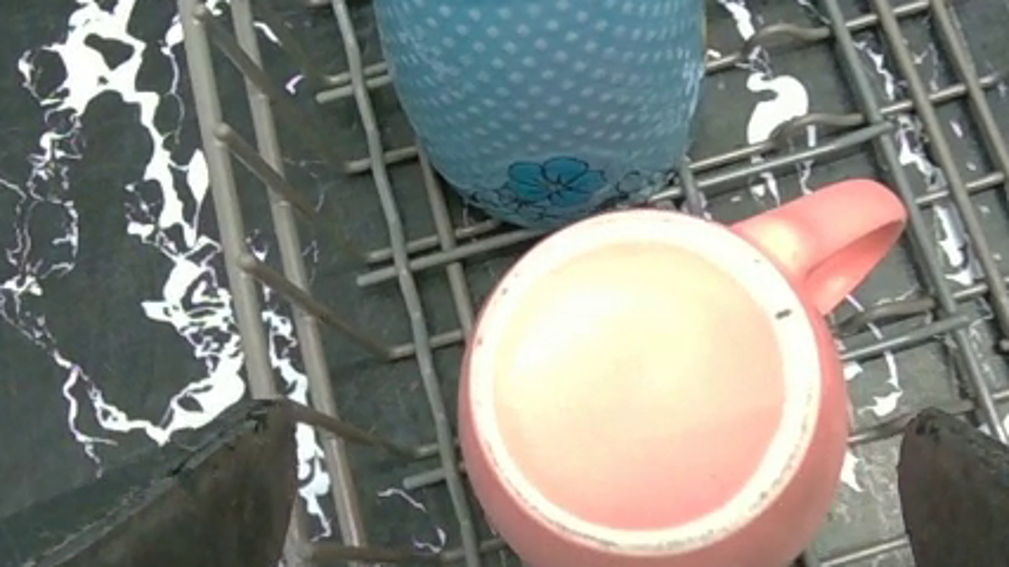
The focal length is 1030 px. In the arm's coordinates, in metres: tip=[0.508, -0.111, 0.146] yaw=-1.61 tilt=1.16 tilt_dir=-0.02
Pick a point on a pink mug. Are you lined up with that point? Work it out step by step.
Pink mug: pixel (653, 372)
Going straight down, the gripper lands at: (599, 440)
Error right in the image ≈ 0.009 m
Error up in the image ≈ 0.011 m
Image right, in the arm's axes = (cos(yaw), sin(yaw)) = (cos(-1.61), sin(-1.61)) = (-0.039, -0.999)
Image up, in the arm's axes = (-sin(yaw), cos(yaw)) = (0.999, -0.039)
Move = error right × image right + error up × image up = 0.009 × (-0.039, -0.999) + 0.011 × (0.999, -0.039) = (0.011, -0.009) m
Target = tip + move = (0.508, -0.111) + (0.011, -0.009) = (0.519, -0.120) m
Distance to move = √(0.011² + (-0.009)²) = 0.014 m
Lined up (within 0.02 m)? 0.014 < 0.02, so yes
